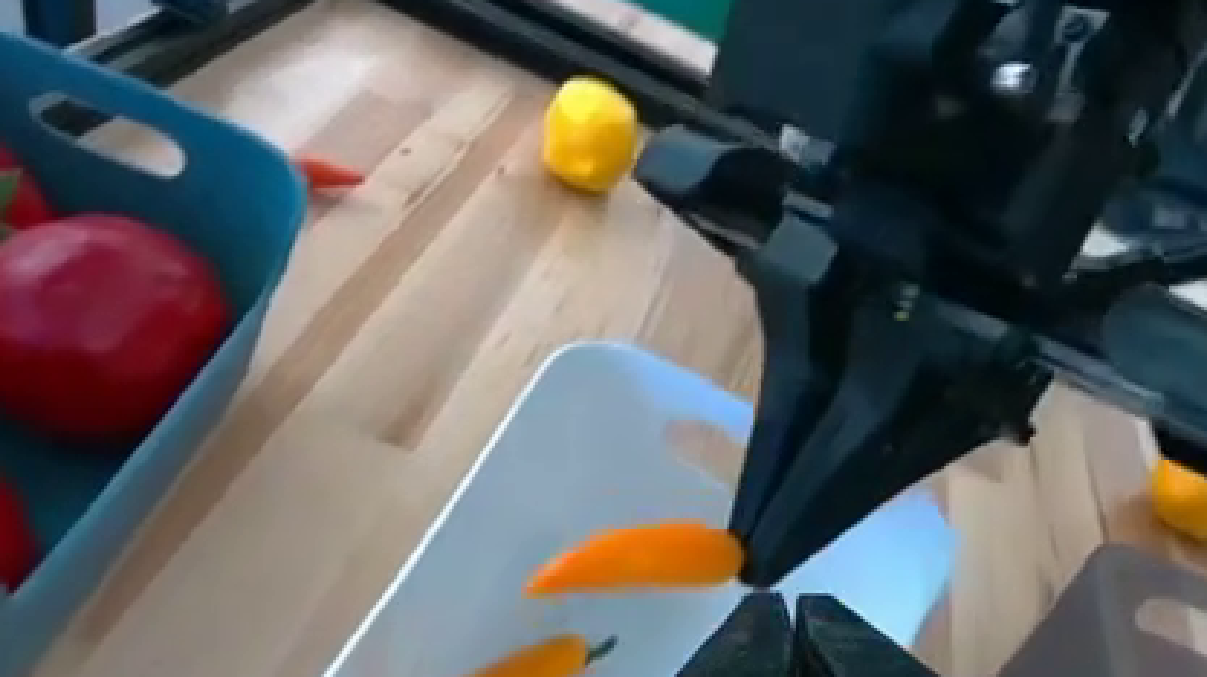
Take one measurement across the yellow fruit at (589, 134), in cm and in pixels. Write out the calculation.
Real size ≈ 5.8 cm
Edge pixels: (585, 188), (595, 79)
Size in the image = √((595 - 585)² + (188 - 79)²) = 109 px
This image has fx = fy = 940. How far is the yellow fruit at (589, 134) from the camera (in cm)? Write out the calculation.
Depth = focal length · real size / size in the image = 940 · 5.8 / 109 = 50.0 cm
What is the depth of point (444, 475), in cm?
34.0
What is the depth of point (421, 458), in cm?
34.1
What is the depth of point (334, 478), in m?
0.320
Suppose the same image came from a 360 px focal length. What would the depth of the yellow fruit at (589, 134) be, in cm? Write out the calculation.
Depth = focal length · real size / size in the image = 360 · 5.8 / 109 = 19.2 cm
